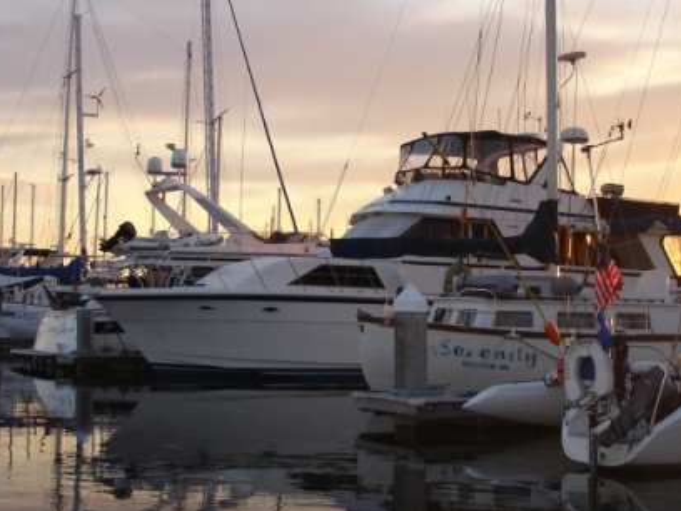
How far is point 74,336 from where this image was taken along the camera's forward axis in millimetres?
33411

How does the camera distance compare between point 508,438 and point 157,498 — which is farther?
point 508,438

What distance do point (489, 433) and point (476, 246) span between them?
848 cm

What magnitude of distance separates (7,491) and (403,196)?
18.8m

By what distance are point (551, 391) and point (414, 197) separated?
507 inches

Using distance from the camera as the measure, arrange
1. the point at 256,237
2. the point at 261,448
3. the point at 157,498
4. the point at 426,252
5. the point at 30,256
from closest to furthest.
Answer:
the point at 157,498, the point at 261,448, the point at 426,252, the point at 256,237, the point at 30,256

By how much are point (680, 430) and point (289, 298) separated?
49.6 ft

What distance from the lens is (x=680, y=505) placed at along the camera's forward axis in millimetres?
13070

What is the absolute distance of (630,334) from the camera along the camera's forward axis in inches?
859

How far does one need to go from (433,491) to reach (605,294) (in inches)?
164

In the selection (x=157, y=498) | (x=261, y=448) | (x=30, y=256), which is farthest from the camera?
(x=30, y=256)

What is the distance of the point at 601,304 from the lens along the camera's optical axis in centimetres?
1630

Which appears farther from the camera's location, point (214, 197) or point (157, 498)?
point (214, 197)

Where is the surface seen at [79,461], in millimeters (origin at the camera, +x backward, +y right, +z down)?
(-15855, -3421, 2700)

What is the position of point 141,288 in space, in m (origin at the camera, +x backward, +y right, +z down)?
(-31.20, -5.13, 0.84)

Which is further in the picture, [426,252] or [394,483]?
[426,252]

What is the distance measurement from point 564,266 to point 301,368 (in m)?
6.85

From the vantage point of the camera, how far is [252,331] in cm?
2907

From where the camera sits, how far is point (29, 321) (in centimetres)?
4815

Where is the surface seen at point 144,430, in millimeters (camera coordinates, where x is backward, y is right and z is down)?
(-19730, -3194, 2840)

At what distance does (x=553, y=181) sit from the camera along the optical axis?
25.0 m

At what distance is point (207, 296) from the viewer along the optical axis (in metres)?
28.7

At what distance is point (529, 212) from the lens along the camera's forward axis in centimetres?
3089
